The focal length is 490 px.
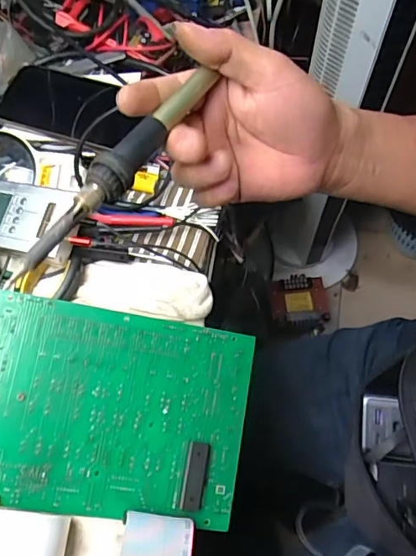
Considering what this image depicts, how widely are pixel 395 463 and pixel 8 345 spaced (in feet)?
1.100

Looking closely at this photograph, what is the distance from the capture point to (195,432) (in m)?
0.407

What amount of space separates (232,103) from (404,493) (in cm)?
34.6

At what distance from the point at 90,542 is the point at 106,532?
1.4 cm

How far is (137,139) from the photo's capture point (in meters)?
0.259

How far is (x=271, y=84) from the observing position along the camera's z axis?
0.290m

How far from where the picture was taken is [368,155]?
1.130ft

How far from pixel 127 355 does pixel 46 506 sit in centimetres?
12.8

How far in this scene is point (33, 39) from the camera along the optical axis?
586 mm

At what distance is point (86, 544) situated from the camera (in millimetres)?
375

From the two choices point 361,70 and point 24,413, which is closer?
point 24,413

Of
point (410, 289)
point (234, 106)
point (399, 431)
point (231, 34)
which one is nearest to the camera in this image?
point (231, 34)

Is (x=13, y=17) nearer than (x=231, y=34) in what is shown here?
No

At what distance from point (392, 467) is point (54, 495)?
0.918 feet

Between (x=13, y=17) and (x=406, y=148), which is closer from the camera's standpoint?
(x=406, y=148)

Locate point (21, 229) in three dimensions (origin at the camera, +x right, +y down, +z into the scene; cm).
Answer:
(-17.0, -4.4, 43.9)

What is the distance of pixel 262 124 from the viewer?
306 mm

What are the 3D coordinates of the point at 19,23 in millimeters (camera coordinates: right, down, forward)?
(-228, -306, 577)

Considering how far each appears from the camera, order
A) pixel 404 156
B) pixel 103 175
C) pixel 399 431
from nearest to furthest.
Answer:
pixel 103 175, pixel 404 156, pixel 399 431

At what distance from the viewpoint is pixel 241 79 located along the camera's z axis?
292 millimetres

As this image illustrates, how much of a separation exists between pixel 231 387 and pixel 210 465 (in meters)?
0.066

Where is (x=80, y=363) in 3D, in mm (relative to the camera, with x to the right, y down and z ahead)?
(-104, 69, 394)

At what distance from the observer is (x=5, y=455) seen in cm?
37.1
